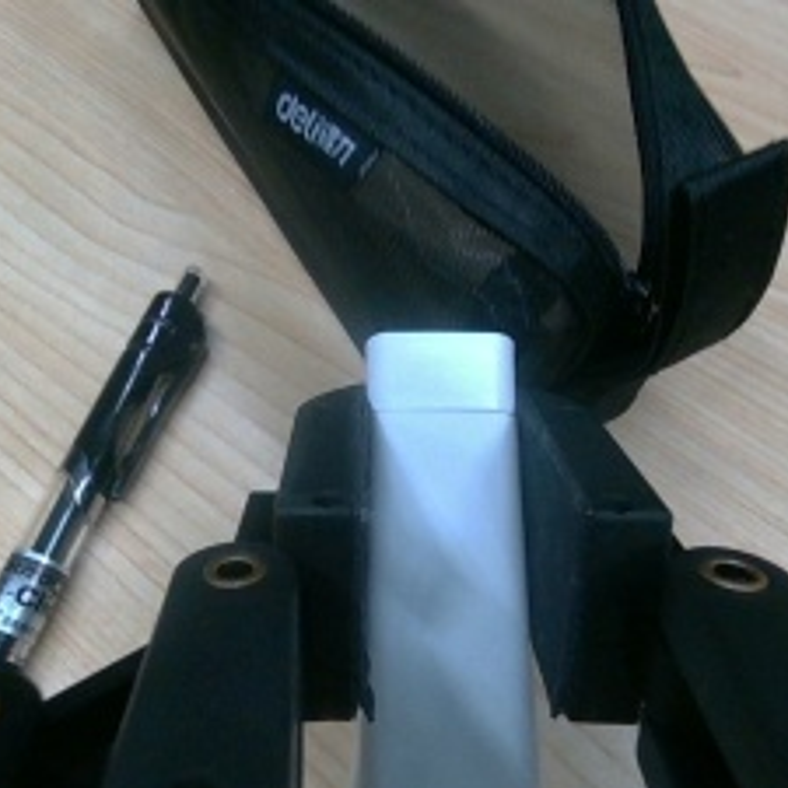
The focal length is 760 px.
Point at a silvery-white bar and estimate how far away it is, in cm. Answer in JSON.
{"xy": [450, 754], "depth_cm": 8.5}
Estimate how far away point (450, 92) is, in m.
0.12
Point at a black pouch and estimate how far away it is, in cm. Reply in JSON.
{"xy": [443, 236], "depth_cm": 12.6}
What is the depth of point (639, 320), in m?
0.12
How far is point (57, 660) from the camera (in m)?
0.14
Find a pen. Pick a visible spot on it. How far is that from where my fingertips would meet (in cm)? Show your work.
Where the fingertips would meet: pixel (422, 463), depth ≈ 11.2 cm
Pen: pixel (159, 358), depth ≈ 16.8 cm
Ahead = object depth - fingertip depth = 16.8 - 11.2 = 5.6 cm
Right of the fingertips ≈ -5.4 cm
Down from the fingertips ≈ -2.0 cm
Total distance = √(ahead² + right² + down²) = √(5.6² + (-5.4)² + (-2.0)²) = 8.0 cm
